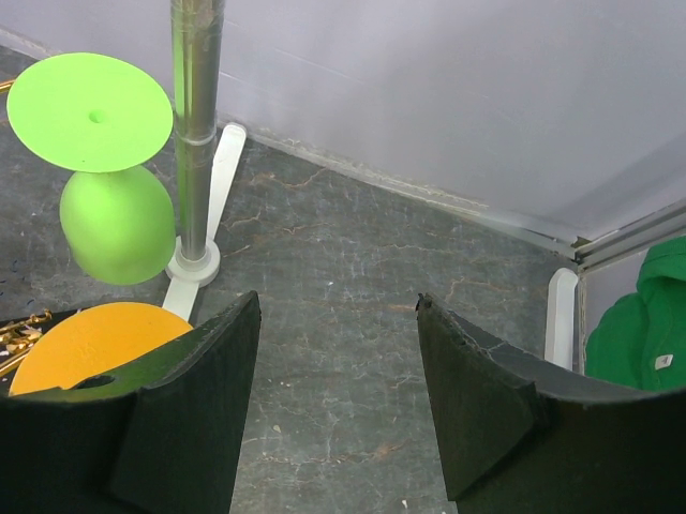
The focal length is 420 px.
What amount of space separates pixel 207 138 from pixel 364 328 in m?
0.32

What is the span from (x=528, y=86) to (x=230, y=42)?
12.06 inches

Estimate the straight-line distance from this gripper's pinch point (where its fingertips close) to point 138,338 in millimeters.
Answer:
93

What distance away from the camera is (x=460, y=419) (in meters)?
0.10

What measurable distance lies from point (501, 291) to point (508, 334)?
61mm

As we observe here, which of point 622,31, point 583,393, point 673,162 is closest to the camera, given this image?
point 583,393

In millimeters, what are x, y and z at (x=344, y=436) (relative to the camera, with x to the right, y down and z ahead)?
(2, 196, 458)

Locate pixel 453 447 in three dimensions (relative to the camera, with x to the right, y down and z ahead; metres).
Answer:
(0.028, 0.047, 0.104)

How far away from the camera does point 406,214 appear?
0.59m

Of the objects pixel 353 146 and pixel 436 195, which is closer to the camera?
pixel 353 146

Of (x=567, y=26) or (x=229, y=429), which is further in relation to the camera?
(x=567, y=26)

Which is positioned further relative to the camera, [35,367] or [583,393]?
[35,367]

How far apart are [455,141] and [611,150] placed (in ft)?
0.57

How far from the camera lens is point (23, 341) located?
387 mm

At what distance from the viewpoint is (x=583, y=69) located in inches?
15.17

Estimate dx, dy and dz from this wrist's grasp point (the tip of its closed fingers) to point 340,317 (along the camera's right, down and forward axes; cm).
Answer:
(-0.1, 5.5, 35.7)

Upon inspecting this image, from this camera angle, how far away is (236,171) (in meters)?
0.52

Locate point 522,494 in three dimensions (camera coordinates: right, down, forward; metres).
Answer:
(0.031, 0.041, 0.072)

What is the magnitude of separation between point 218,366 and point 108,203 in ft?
0.70

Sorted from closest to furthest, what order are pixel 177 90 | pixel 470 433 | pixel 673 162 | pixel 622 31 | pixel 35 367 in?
pixel 470 433
pixel 35 367
pixel 177 90
pixel 622 31
pixel 673 162

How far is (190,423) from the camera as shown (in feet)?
0.27

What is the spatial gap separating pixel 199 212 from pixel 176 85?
0.14 metres

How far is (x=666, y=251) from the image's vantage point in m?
0.40

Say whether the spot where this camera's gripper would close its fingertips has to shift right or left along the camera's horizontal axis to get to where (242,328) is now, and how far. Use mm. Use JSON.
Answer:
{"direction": "left", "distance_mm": 28}

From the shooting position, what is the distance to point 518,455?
0.221 feet

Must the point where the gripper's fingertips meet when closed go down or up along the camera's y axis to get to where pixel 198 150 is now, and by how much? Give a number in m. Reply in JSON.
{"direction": "up", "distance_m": 0.083}

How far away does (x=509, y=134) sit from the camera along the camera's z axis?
477 millimetres
